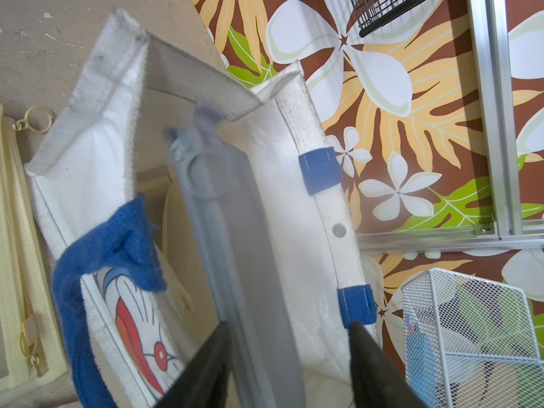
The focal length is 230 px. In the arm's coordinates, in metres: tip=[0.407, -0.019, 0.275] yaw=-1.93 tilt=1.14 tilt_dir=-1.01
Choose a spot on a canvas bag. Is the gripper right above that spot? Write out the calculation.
Canvas bag: pixel (102, 156)
Going straight down, the gripper lands at: (103, 307)
Error right in the picture ≈ -0.059 m
Error up in the picture ≈ 0.085 m
Picture right, in the arm's axes = (cos(yaw), sin(yaw)) = (cos(-1.93), sin(-1.93)) = (-0.352, -0.936)
Picture up, in the arm's axes = (-sin(yaw), cos(yaw)) = (0.936, -0.352)
Move = error right × picture right + error up × picture up = -0.059 × (-0.352, -0.936) + 0.085 × (0.936, -0.352) = (0.100, 0.025) m
Goal = tip + move = (0.407, -0.019) + (0.100, 0.025) = (0.507, 0.006) m
Distance to move = √(0.100² + 0.025²) = 0.103 m
Lined up (within 0.02 m)? 0.103 ≥ 0.02, so no
